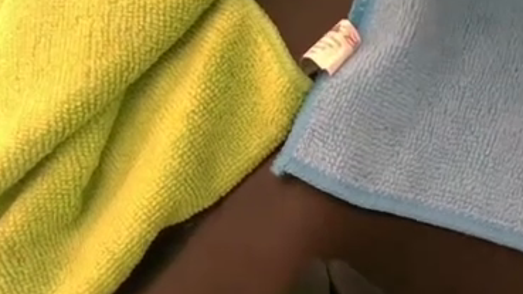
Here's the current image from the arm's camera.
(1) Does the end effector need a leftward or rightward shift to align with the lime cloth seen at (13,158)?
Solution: Left.
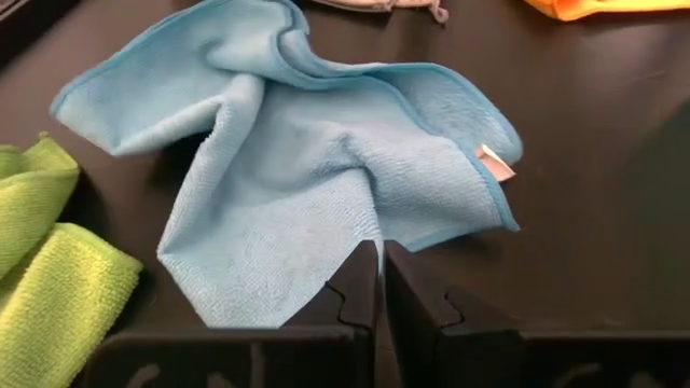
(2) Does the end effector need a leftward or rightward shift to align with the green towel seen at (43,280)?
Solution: Left.
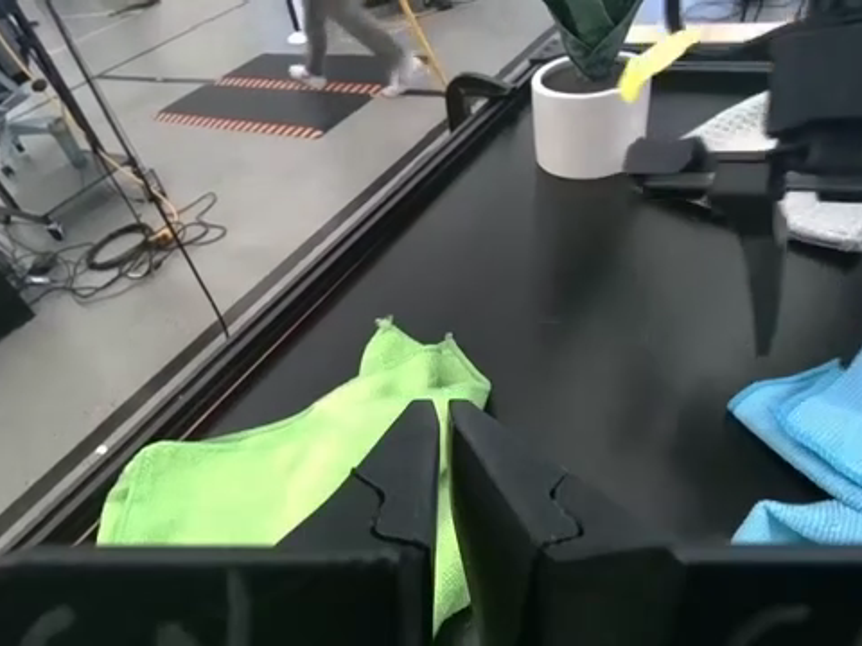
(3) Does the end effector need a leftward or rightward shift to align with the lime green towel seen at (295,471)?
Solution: Left.
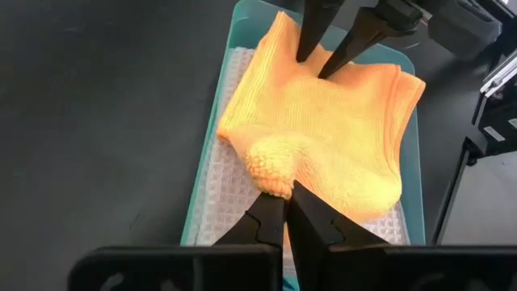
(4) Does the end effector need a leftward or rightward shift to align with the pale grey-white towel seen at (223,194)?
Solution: Left.
